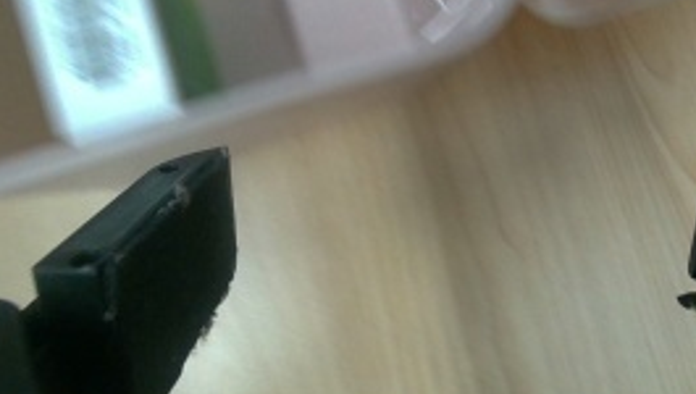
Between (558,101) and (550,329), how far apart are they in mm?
101

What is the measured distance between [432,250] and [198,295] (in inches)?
6.72

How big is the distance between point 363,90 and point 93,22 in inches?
4.74

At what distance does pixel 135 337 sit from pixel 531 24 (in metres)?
0.222

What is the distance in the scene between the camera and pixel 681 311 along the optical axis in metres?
0.249

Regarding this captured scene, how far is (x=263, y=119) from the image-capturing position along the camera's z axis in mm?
244

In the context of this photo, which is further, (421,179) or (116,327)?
(421,179)

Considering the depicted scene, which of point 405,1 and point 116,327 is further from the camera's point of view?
point 405,1

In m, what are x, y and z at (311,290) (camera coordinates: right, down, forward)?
(-0.015, 0.039, 0.247)

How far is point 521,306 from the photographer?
0.248 m

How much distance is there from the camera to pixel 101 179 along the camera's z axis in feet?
0.791

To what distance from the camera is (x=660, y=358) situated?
24.9cm

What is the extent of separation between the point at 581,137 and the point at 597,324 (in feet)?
0.274

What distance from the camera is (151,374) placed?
0.076m

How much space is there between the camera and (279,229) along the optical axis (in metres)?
0.246

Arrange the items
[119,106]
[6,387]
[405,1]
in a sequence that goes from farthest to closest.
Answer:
[405,1]
[119,106]
[6,387]

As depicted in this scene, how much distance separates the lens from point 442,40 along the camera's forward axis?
24.1cm

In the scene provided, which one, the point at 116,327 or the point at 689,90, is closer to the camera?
the point at 116,327

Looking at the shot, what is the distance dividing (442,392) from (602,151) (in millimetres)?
128

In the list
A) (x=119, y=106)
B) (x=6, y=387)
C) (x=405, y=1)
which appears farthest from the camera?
(x=405, y=1)

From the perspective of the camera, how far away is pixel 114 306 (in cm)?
6.8

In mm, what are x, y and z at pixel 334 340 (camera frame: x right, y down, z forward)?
(-5, 60, 248)

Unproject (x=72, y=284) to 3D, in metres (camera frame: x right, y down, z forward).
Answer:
(-0.030, 0.009, 0.066)
